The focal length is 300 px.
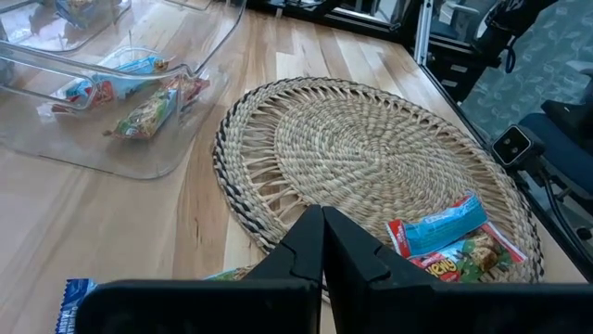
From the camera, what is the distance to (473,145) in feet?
1.422

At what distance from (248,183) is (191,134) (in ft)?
0.291

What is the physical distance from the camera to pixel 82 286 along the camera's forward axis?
174 millimetres

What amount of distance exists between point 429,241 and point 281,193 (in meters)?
0.139

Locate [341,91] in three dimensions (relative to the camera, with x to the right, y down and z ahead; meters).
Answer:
(0.064, -0.118, 0.451)

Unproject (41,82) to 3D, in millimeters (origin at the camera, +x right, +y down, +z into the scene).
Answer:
(-276, -94, 318)

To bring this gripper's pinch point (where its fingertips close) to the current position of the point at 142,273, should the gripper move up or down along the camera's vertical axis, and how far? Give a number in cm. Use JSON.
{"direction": "down", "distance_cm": 5.1}

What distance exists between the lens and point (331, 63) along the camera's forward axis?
1.760 ft

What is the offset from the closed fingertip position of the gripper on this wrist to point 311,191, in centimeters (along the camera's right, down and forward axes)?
(0.2, 0.2, 18.2)

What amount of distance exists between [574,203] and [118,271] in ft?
5.707

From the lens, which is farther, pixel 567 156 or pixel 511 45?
pixel 567 156

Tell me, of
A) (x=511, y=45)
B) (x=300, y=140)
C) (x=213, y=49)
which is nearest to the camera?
(x=300, y=140)

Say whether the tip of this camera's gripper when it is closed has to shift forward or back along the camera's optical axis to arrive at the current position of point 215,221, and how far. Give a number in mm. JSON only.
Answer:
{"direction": "forward", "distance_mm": 137}

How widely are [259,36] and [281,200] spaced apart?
385 millimetres

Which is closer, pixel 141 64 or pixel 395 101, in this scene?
pixel 141 64

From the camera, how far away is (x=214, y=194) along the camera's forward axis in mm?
266

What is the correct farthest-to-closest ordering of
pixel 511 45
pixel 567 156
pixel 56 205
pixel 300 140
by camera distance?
1. pixel 567 156
2. pixel 511 45
3. pixel 300 140
4. pixel 56 205

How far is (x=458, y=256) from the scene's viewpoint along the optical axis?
10.04 inches

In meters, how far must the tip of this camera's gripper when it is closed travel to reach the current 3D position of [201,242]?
0.152

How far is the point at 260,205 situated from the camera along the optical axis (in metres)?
0.264

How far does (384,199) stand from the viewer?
1.024 feet

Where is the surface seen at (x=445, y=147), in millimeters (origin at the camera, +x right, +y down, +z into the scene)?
(205, -32, 419)

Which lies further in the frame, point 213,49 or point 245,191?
point 213,49

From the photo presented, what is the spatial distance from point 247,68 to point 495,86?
90.21 inches

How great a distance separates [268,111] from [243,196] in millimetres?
139

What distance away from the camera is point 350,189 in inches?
12.17

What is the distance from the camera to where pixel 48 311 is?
0.174 meters
